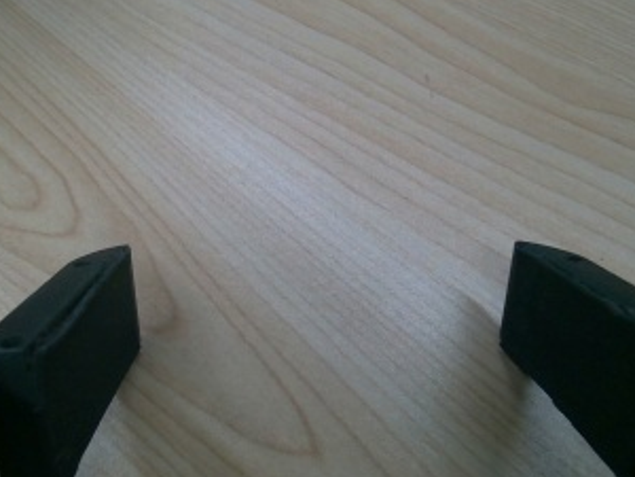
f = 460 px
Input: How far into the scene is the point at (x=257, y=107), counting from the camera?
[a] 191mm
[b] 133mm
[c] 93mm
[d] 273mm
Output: [b]
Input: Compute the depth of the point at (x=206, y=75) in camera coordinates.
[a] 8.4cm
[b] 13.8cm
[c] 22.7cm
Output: [b]
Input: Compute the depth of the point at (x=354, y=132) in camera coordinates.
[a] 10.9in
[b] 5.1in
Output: [b]
